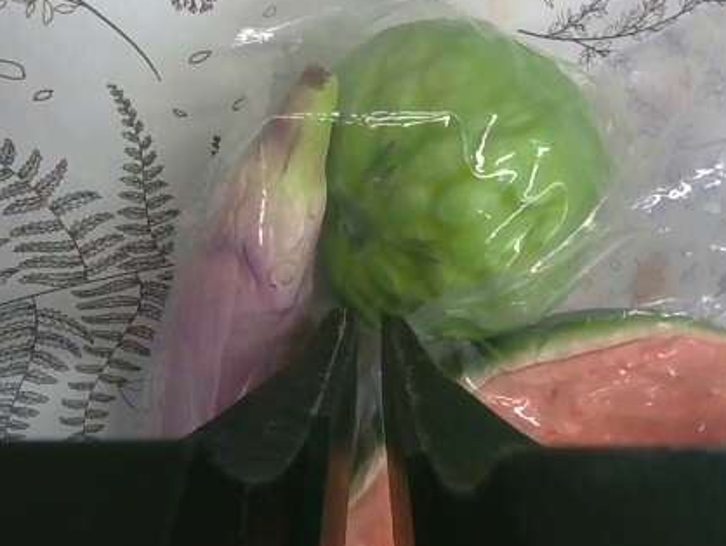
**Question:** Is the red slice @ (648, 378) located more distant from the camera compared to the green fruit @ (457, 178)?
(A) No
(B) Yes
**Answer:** (B)

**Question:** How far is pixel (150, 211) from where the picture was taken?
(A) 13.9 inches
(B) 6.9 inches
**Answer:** (B)

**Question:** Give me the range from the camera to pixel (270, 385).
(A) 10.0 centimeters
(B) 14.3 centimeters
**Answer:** (A)

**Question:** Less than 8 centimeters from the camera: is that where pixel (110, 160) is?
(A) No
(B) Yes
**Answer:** (A)

